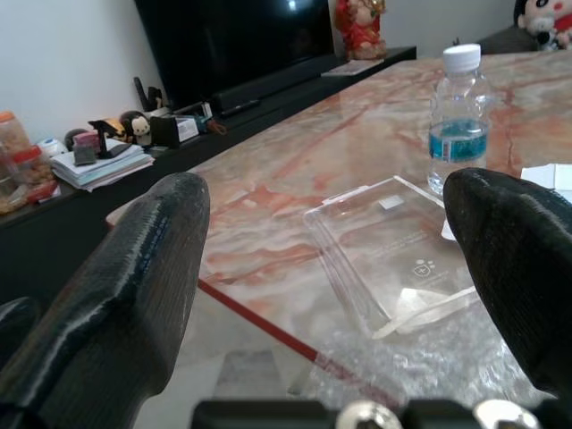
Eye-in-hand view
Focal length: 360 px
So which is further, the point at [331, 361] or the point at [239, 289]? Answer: The point at [239, 289].
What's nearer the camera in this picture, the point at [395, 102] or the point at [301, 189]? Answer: The point at [301, 189].
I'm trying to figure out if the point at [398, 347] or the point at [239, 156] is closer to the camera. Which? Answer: The point at [398, 347].
